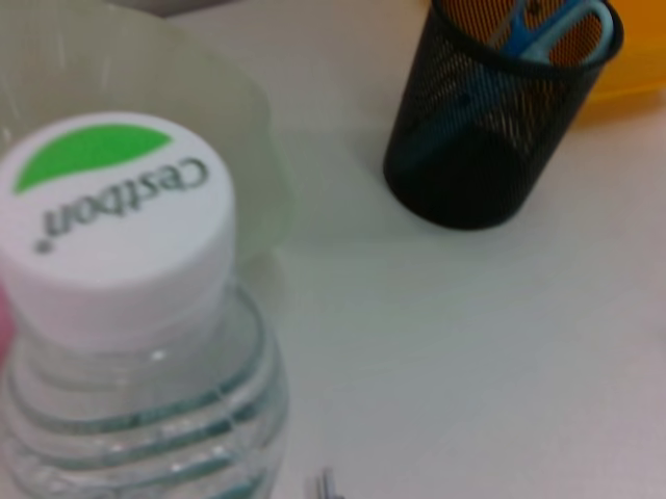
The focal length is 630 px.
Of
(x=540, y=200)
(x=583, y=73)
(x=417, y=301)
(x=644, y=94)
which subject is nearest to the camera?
(x=583, y=73)

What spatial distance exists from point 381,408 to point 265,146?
0.525 ft

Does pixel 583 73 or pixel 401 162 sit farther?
pixel 401 162

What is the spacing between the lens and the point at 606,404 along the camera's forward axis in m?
0.278

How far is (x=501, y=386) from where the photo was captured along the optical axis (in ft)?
0.910

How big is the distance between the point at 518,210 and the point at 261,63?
0.179 metres

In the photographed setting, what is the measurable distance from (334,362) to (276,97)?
175mm

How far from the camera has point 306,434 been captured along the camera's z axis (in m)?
0.254

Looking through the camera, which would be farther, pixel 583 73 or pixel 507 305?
pixel 507 305

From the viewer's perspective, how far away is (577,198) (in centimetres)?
35.4

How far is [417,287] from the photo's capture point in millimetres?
304

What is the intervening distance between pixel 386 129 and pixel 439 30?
0.357 feet

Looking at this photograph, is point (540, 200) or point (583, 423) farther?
point (540, 200)

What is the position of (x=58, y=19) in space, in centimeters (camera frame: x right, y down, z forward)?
(-13.2, -11.5, 31.6)

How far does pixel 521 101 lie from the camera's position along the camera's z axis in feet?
0.868

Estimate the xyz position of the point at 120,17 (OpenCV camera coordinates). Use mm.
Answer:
(-103, -118, 321)

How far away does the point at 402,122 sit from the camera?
313mm

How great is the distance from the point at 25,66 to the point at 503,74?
22.8 centimetres

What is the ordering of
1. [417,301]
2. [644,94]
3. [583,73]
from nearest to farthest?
[583,73], [417,301], [644,94]

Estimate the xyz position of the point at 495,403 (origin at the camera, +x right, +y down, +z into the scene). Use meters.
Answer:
(0.072, 0.065, 0.272)

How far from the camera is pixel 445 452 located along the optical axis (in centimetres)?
25.6

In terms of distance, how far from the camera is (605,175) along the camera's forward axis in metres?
0.368

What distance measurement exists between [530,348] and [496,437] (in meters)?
0.048
